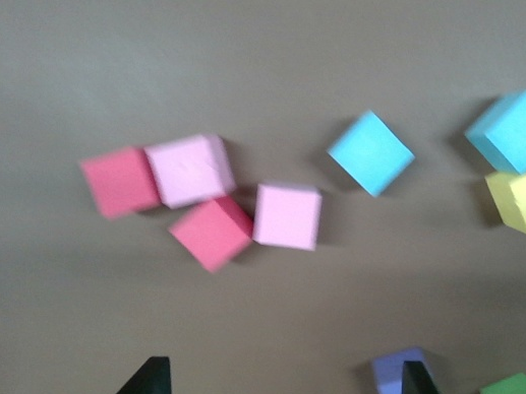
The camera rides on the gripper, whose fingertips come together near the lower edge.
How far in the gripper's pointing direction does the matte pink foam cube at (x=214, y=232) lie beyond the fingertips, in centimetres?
25.7 centimetres or so.
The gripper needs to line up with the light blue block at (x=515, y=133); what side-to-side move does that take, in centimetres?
About 21.4 centimetres to the right, I think.
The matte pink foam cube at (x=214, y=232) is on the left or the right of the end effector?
Pretty sure it's left.
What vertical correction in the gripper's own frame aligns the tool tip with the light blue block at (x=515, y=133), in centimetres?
Shift 14.0 centimetres up.
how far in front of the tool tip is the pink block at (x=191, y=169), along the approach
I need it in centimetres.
Approximately 24.8 centimetres.
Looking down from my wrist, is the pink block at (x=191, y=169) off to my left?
yes
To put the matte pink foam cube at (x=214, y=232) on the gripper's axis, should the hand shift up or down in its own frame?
It's up in the gripper's frame.
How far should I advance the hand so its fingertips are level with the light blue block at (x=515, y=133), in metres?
Approx. 0.242 metres.
